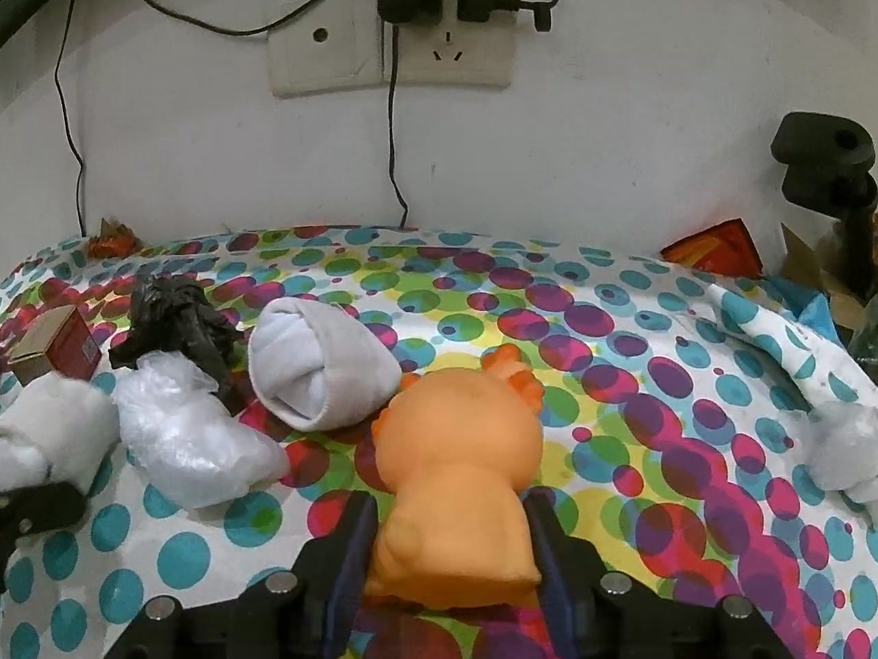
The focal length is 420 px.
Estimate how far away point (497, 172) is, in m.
0.27
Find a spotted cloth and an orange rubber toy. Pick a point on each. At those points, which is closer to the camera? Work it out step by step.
Spotted cloth: pixel (677, 378), depth ≈ 19.9 cm
Orange rubber toy: pixel (460, 434), depth ≈ 11.0 cm
Comparison: 11.0 < 19.9
Closer: orange rubber toy
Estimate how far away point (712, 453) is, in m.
0.16
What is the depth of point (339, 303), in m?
0.24
